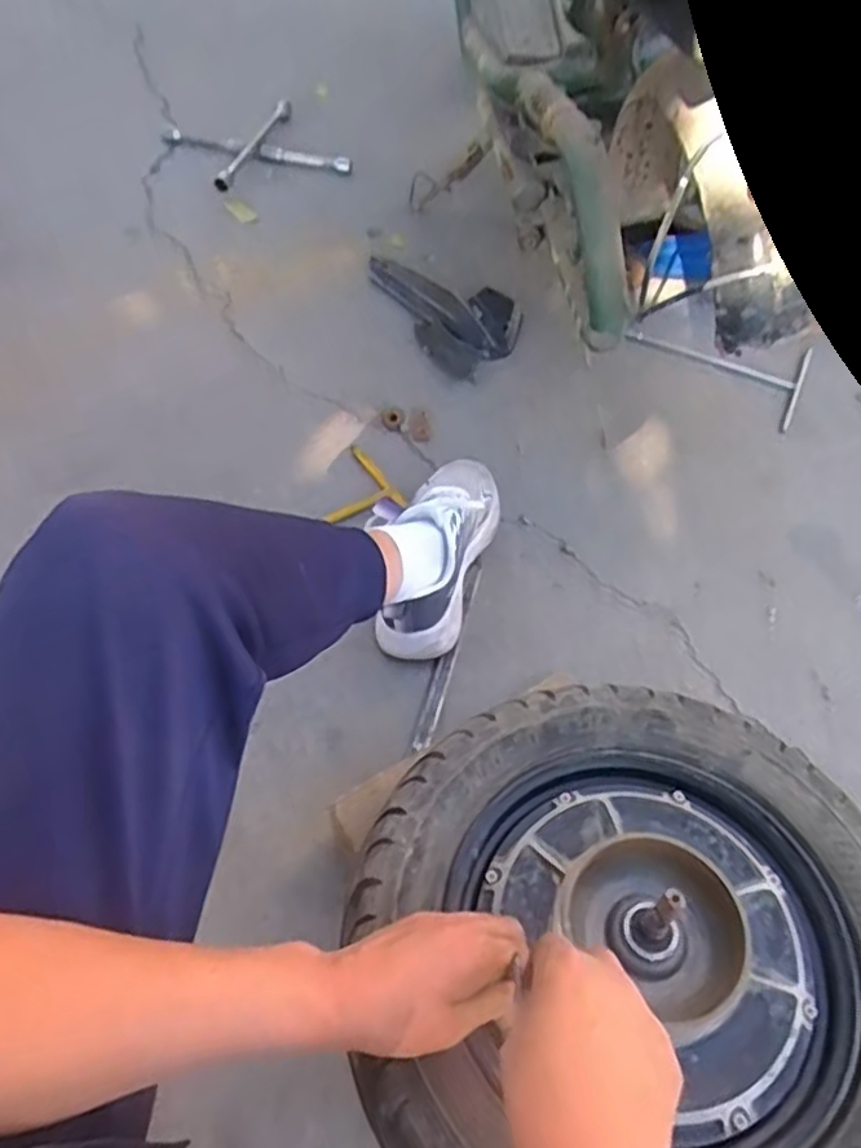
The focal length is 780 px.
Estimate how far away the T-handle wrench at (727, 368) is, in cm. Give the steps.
Edge pixels: (626, 338), (812, 356)
Actual span parallel to the image plane ≈ 28.0 cm
Apparent span = sqrt((812 - 626)^2 + (356 - 338)^2) = 187 px
Depth = focal length * actual span / apparent span = 780 * 28.0 / 187 = 116.8 cm
